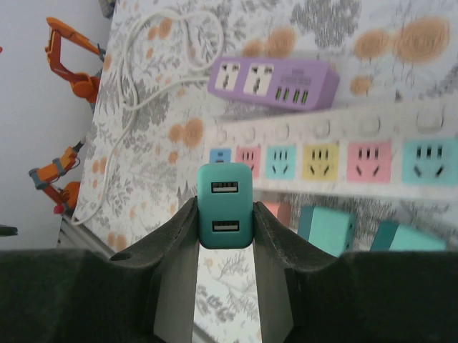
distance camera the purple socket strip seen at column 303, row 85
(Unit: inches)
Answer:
10.9 in.
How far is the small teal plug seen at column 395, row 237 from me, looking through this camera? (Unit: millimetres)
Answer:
Depth: 216 mm.
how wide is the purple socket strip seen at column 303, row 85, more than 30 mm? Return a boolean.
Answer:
True
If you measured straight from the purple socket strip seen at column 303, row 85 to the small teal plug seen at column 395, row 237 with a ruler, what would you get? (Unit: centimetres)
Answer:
16.0 cm or so.
